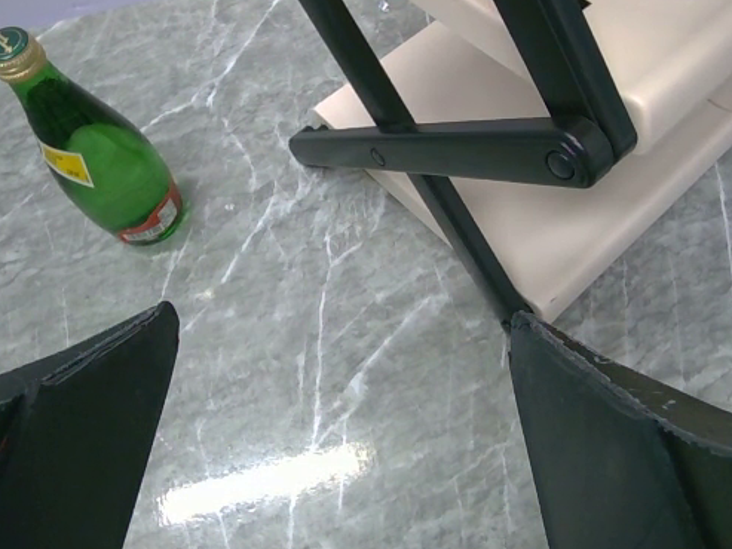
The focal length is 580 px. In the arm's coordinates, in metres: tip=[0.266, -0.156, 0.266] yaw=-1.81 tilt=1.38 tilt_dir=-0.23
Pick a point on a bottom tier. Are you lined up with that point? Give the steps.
Bottom tier: pixel (556, 239)
Going straight down, the gripper lands at: (375, 470)
Gap right in the picture ≈ 0.126 m
Gap up in the picture ≈ 0.149 m
Picture right, in the arm's axes = (cos(yaw), sin(yaw)) = (cos(-1.81), sin(-1.81)) = (-0.237, -0.972)
Picture up, in the arm's axes = (-sin(yaw), cos(yaw)) = (0.972, -0.237)
Move = gap right · picture right + gap up · picture up = 0.126 · (-0.237, -0.972) + 0.149 · (0.972, -0.237) = (0.115, -0.158) m
New position = tip + move = (0.266, -0.156) + (0.115, -0.158) = (0.381, -0.314) m
Distance to move = √(0.115² + (-0.158)²) = 0.195 m
Lined up (within 0.02 m)? 0.195 ≥ 0.02, so no
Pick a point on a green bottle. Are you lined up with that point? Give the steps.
Green bottle: pixel (104, 165)
Going straight down, the gripper lands at: (375, 470)
Gap right in the picture ≈ -0.174 m
Gap up in the picture ≈ 0.172 m
Picture right, in the arm's axes = (cos(yaw), sin(yaw)) = (cos(-1.81), sin(-1.81)) = (-0.237, -0.972)
Picture up, in the arm's axes = (-sin(yaw), cos(yaw)) = (0.972, -0.237)
Move = gap right · picture right + gap up · picture up = -0.174 · (-0.237, -0.972) + 0.172 · (0.972, -0.237) = (0.208, 0.128) m
New position = tip + move = (0.266, -0.156) + (0.208, 0.128) = (0.474, -0.028) m
Distance to move = √(0.208² + 0.128²) = 0.244 m
Lined up (within 0.02 m)? 0.244 ≥ 0.02, so no
